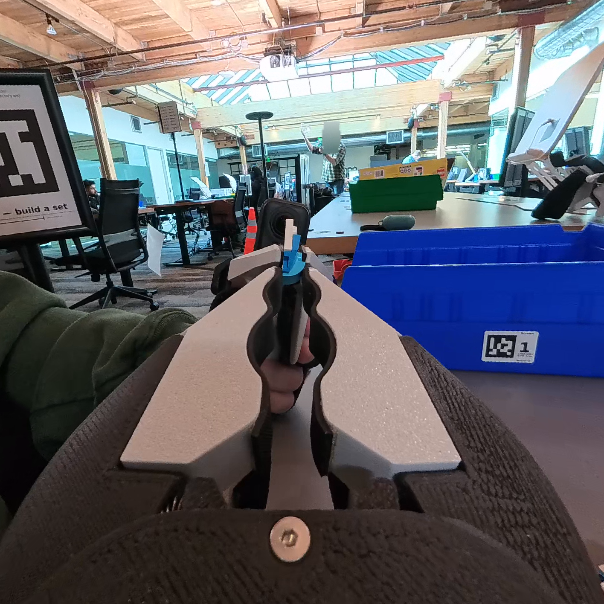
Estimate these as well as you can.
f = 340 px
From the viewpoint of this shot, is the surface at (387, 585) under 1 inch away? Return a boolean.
False
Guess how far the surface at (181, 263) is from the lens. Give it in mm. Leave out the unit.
4591
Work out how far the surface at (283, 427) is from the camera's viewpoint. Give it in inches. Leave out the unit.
10.2
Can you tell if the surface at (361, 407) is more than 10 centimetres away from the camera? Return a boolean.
False
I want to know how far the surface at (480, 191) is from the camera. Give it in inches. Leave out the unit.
182.7
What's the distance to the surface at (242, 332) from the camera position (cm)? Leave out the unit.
9.7
